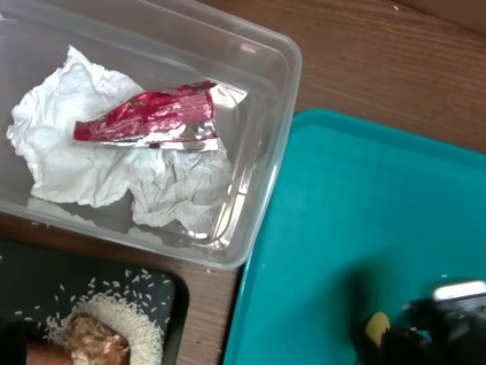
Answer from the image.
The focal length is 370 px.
Input: How much do I need to move up or down, in my own frame, to center the gripper on the carrot at (42, 358)? Measure in cm.
Output: That's 20.0cm down, gripper frame.
Input: In which direction and by how much should the end effector translate sideways to align with the napkin at (84, 155)? Measure in cm.
Output: Looks like 10.8cm to the left.
Input: What depth does the camera see the red wrapper at (146, 115) at? Measure in cm.
Output: Around 32.1cm.
